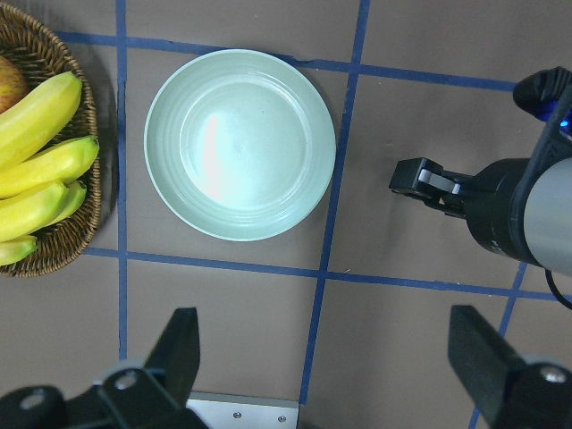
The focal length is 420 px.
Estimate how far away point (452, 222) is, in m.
0.48
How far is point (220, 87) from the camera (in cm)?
42.6
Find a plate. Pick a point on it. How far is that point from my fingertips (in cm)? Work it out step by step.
Where the fingertips would meet: pixel (323, 315), depth ≈ 15.9 cm
Plate: pixel (241, 138), depth ≈ 44.5 cm
Ahead = object depth - fingertip depth = 44.5 - 15.9 = 28.6 cm
Right of the fingertips ≈ -6.6 cm
Down from the fingertips ≈ -11.9 cm
Straight-line distance = sqrt(ahead^2 + right^2 + down^2) = sqrt(28.6^2 + (-6.6)^2 + (-11.9)^2) = 31.7 cm
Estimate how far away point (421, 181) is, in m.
0.34
